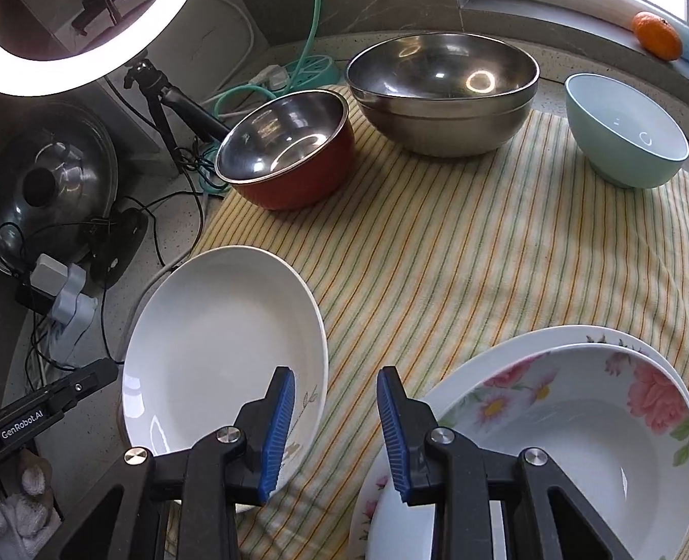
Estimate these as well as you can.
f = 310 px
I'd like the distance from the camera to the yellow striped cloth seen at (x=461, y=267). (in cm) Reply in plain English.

From the lens, the yellow striped cloth seen at (x=461, y=267) is about 18.2 cm away.

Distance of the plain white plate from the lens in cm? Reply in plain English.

The distance from the camera to the plain white plate comes out to 21.2 cm.

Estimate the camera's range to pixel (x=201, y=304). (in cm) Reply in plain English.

Pixel (x=201, y=304) lies at roughly 22.6 cm from the camera.

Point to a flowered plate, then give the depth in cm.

(x=394, y=527), 9.6 cm

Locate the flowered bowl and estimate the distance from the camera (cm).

(x=563, y=446), 11.4 cm

